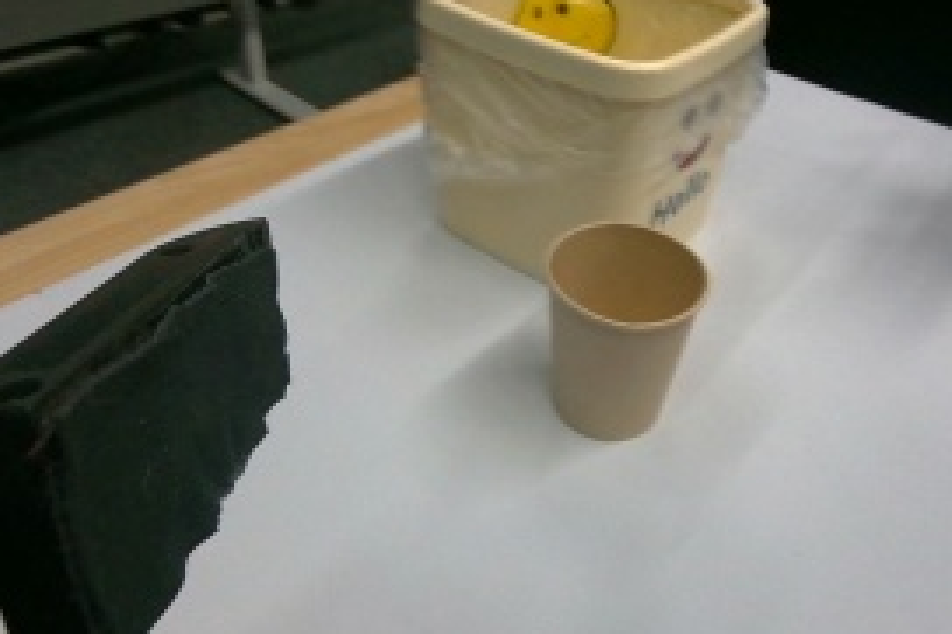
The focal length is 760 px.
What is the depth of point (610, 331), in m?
0.31
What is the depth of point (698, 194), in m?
0.47
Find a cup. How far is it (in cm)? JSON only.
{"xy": [624, 327], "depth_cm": 30.4}
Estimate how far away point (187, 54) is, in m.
2.17
